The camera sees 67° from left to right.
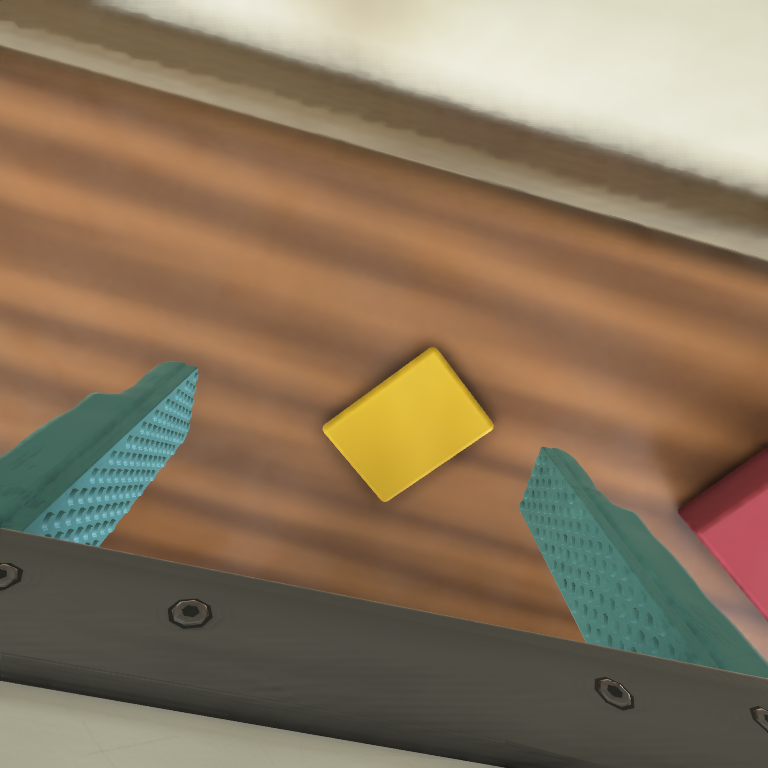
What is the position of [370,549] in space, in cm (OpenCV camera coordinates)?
(-0.6, 7.6, 26.5)

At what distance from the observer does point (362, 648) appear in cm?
6.5

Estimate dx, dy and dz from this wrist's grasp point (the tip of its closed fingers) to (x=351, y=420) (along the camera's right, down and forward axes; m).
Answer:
(-0.008, -0.003, 0.057)

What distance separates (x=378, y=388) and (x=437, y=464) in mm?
42

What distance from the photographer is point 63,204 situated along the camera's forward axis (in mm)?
222

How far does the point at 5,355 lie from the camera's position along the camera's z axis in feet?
0.785

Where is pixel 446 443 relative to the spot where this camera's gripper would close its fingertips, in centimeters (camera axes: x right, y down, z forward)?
(3.2, 0.7, 6.0)

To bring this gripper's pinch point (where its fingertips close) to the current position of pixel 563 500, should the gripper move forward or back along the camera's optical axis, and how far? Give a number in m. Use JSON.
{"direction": "back", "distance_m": 0.024}

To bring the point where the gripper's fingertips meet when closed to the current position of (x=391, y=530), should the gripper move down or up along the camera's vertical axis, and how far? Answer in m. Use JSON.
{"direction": "down", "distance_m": 0.049}

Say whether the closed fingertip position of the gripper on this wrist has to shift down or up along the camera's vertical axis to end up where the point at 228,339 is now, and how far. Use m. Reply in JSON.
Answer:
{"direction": "up", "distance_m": 0.037}

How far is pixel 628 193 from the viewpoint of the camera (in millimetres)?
342

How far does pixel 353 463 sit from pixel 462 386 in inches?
2.25

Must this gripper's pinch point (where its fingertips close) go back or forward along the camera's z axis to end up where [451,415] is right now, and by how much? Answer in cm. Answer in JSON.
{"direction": "forward", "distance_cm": 5.6}

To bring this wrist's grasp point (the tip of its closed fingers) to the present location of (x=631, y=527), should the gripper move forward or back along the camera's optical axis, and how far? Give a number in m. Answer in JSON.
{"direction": "back", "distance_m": 0.043}

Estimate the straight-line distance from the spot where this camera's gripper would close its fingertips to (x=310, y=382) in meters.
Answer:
0.065

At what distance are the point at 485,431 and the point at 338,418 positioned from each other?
0.205 ft

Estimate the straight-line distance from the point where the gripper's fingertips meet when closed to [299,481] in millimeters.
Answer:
81

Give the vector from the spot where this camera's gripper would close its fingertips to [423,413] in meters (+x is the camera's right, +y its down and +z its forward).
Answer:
(0.022, -0.006, 0.056)

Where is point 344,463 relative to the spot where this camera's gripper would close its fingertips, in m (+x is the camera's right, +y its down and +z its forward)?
(-0.012, 0.017, 0.068)

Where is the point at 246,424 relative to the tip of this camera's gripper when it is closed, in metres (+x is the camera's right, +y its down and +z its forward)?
(-0.054, -0.001, 0.063)
